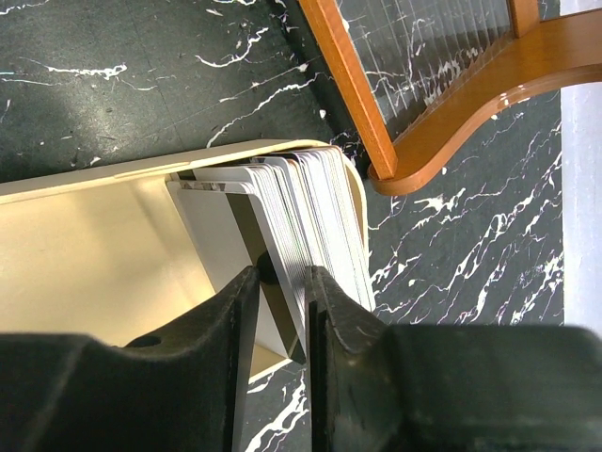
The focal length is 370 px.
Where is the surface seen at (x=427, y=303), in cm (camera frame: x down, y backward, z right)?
(6.3, -31.2, 10.6)

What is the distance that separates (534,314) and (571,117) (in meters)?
0.24

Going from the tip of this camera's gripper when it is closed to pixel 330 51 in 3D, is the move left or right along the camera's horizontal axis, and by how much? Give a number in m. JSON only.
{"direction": "right", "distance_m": 0.022}

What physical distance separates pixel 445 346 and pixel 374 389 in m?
0.01

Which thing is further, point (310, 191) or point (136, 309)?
point (136, 309)

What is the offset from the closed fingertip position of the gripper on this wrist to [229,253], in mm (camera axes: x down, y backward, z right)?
(-6, -10, -23)

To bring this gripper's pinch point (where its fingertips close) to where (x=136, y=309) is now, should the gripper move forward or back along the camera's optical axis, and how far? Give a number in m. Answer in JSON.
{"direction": "forward", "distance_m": 0.019}

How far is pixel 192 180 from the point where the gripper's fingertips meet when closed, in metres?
0.05

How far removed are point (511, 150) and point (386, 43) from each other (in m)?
0.19

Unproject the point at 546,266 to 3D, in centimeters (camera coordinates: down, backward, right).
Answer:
(4.5, -44.5, 29.8)

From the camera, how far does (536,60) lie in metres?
0.23

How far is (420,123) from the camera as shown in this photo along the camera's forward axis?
0.807 ft

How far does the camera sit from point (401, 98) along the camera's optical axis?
0.24 metres

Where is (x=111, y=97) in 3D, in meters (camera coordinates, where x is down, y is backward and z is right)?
(-0.053, -0.148, -0.077)

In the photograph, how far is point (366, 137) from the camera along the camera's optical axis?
0.655 ft

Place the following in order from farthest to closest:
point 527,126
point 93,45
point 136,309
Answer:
1. point 527,126
2. point 136,309
3. point 93,45

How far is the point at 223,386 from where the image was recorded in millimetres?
68

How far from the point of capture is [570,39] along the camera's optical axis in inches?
9.15

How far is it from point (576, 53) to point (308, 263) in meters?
0.21

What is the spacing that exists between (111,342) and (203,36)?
0.16m

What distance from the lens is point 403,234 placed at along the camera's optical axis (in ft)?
0.90

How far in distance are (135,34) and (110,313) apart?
0.12 m

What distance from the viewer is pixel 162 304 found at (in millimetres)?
175

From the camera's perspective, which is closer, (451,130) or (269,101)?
(269,101)

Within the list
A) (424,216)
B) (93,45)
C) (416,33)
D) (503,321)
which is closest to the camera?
(93,45)

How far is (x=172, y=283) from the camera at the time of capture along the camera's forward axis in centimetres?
17.6

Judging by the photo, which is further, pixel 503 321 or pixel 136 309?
pixel 503 321
